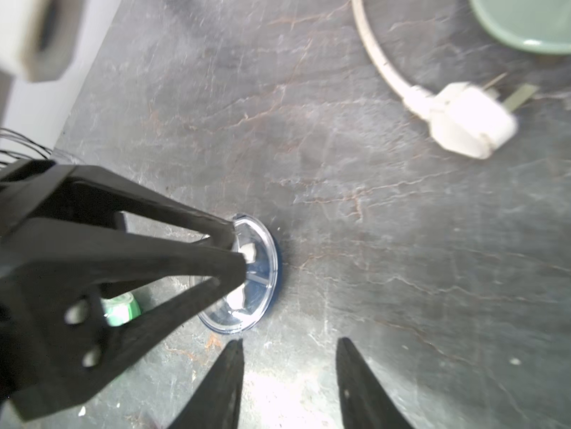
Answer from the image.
Tell me the distance from the viewpoint to pixel x=245, y=81.
(1) 4.6 inches
(2) 9.0 inches
(2)
Which one's nearer, pixel x=329, y=344 or pixel x=104, y=68?
(1) pixel x=329, y=344
(2) pixel x=104, y=68
(1)
For my depth test, please say which of pixel x=330, y=241 and pixel x=287, y=116 is the farther object.
(1) pixel x=330, y=241
(2) pixel x=287, y=116
(2)
Estimate how far from the lens pixel x=350, y=351 is.
(1) 2.2 inches
(2) 3.3 inches
(2)
Let me know whether pixel x=393, y=213 is farther from the camera than 3 inches.
(1) Yes
(2) No
(1)
Estimate how far pixel x=329, y=344 lies from pixel x=350, y=351 in the physical scene.
(1) 2.6 inches
(2) 1.3 inches
(1)
